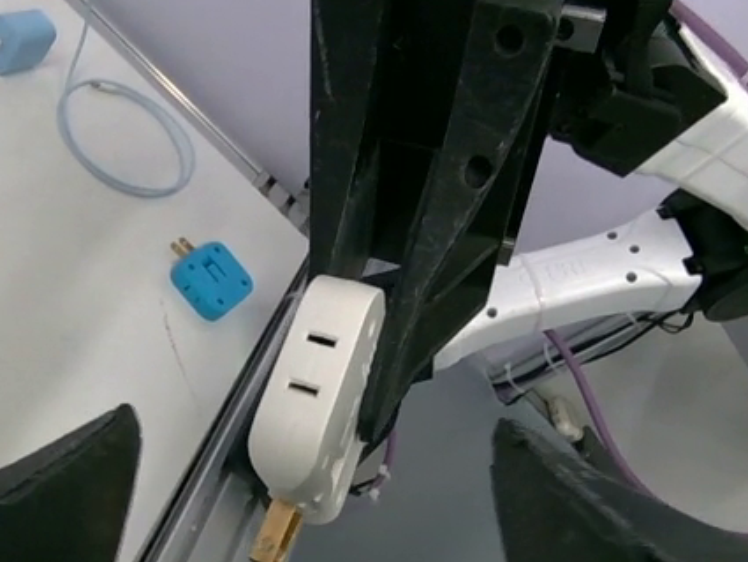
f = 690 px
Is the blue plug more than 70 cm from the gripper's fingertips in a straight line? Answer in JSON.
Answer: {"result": false}
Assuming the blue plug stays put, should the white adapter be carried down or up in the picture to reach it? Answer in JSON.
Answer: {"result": "up"}
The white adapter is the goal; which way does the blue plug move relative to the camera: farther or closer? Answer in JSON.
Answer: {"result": "closer"}
